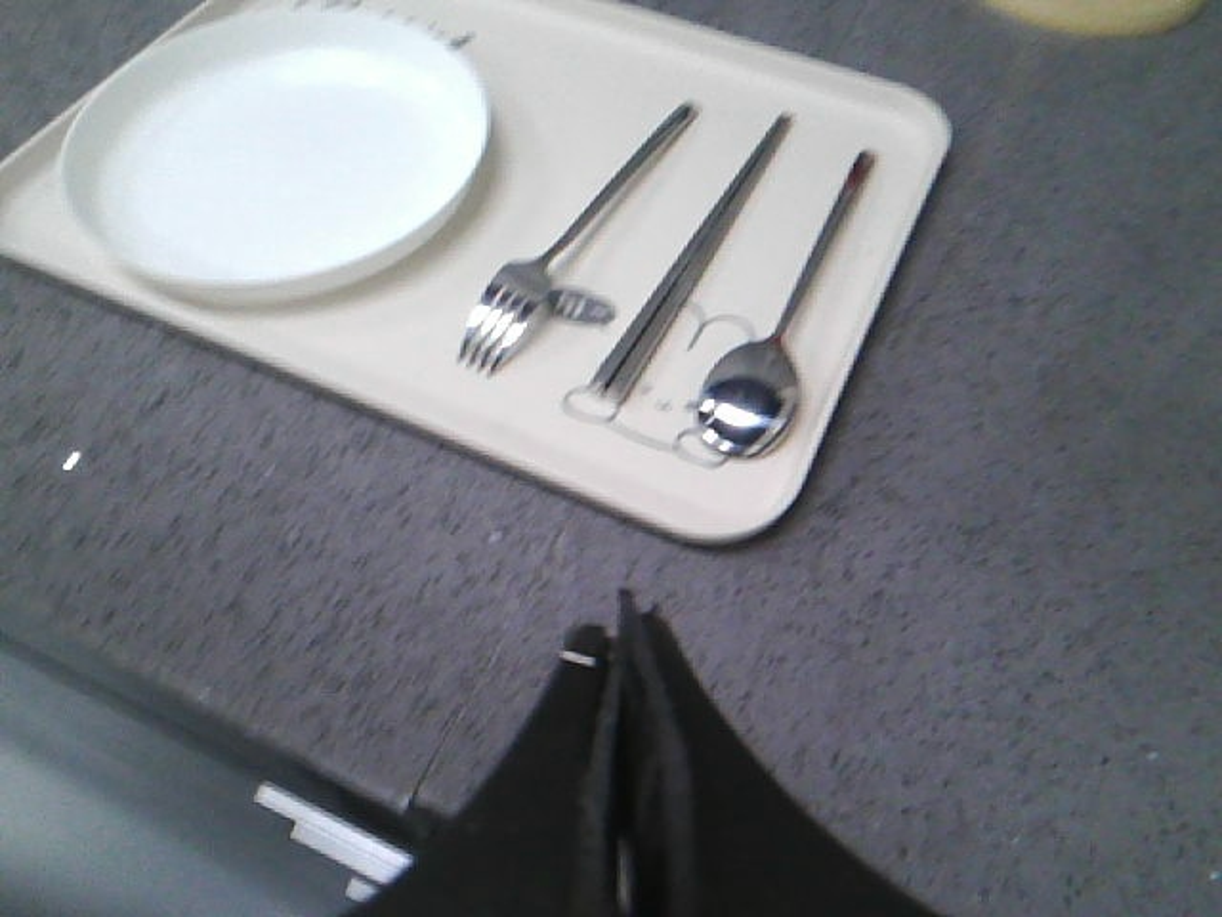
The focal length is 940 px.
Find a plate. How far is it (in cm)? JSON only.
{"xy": [270, 157], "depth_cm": 43.7}
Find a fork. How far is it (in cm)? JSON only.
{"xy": [520, 297], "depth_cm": 37.7}
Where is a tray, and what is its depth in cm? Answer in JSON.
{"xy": [583, 75], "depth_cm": 48.1}
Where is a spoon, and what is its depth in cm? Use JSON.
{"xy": [749, 392], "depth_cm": 35.8}
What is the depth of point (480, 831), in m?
0.071
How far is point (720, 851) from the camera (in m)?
0.068
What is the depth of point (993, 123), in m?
0.467
